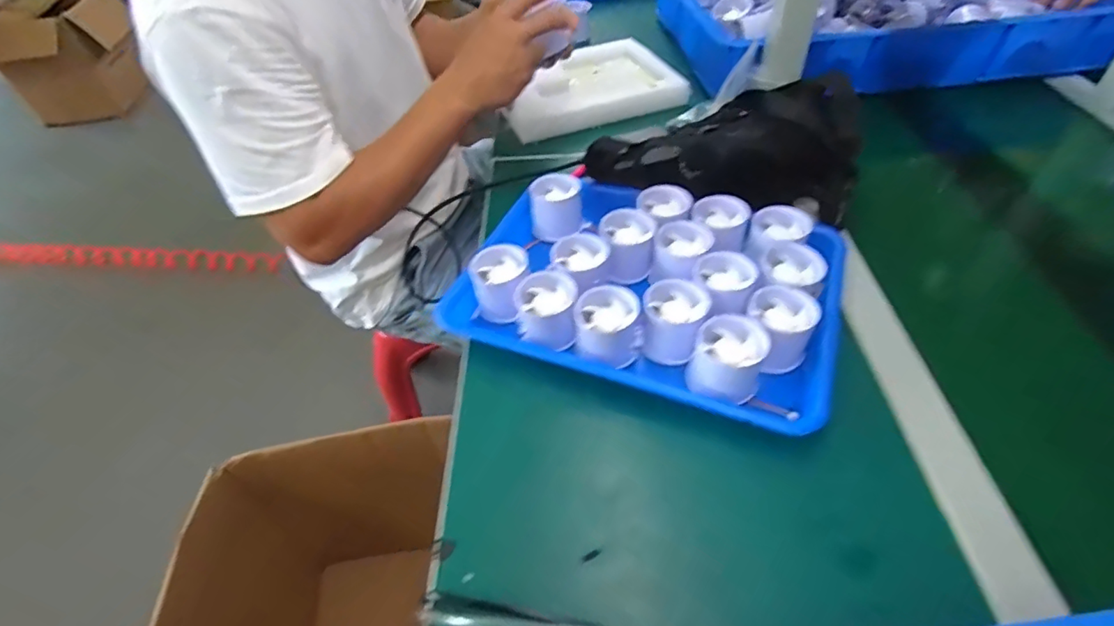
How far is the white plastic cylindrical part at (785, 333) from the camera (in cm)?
45.0
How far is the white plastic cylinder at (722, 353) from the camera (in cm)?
43.6
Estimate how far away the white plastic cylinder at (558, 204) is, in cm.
58.3
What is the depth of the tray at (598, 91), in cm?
80.5
